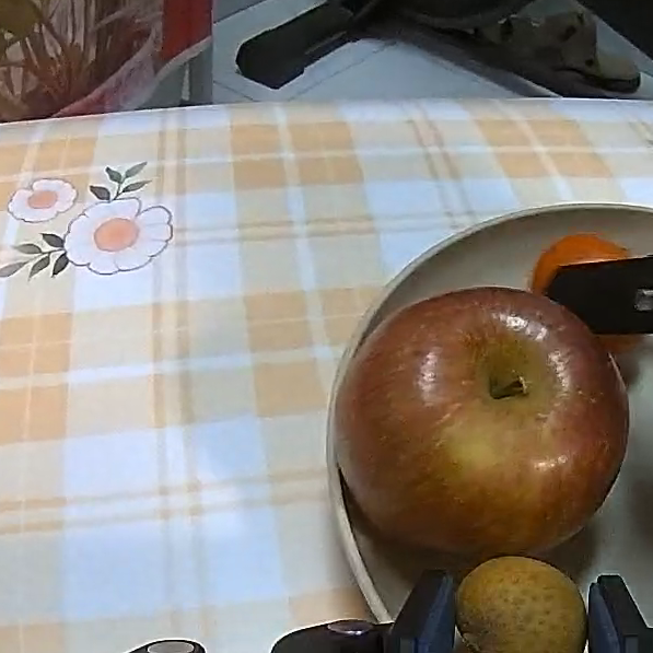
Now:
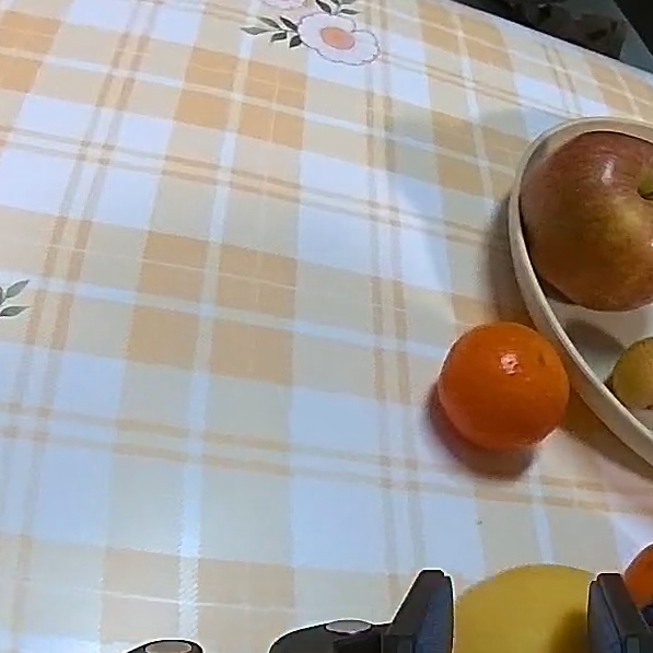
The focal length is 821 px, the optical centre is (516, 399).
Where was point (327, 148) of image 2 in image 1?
[101, 423]
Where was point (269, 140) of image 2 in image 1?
[26, 440]
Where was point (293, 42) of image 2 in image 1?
[58, 266]
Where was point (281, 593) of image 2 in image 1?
out of view
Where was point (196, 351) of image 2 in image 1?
out of view
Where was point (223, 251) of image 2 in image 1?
out of view
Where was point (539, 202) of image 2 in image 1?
[348, 455]
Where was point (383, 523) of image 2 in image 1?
out of view
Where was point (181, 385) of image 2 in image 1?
out of view
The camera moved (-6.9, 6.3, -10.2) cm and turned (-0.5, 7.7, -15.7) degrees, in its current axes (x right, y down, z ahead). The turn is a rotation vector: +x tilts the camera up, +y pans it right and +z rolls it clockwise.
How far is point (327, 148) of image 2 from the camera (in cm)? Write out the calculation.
Match in image 1: (101, 423)
Lens distortion: too large to triangulate
Depth ~ 29.2 cm
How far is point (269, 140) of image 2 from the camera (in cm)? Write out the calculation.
Match in image 1: (26, 440)
Lens distortion: too large to triangulate
Depth ~ 28.0 cm
